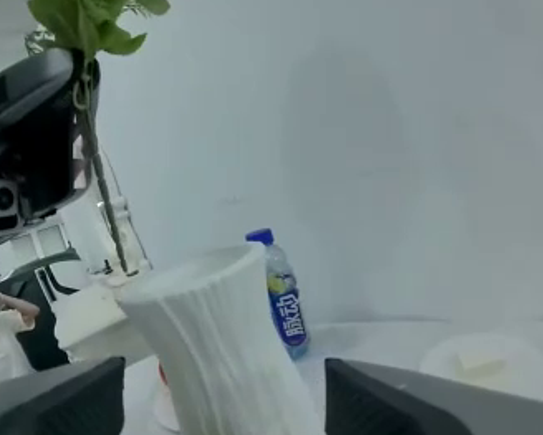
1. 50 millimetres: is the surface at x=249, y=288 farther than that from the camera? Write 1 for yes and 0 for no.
1
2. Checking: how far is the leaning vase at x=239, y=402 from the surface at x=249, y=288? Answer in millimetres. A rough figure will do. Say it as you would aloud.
Fifty-five millimetres.
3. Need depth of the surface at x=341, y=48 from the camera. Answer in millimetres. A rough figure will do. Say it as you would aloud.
Three hundred forty-seven millimetres.
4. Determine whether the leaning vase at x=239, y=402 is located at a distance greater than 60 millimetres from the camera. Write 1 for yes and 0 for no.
1
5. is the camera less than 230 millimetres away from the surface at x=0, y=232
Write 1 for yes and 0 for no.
1
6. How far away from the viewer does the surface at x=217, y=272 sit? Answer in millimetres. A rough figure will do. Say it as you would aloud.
Ninety-nine millimetres.
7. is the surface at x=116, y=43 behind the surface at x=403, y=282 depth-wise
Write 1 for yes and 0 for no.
0
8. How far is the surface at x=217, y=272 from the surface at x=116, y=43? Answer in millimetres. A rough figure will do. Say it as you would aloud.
One hundred forty-six millimetres.
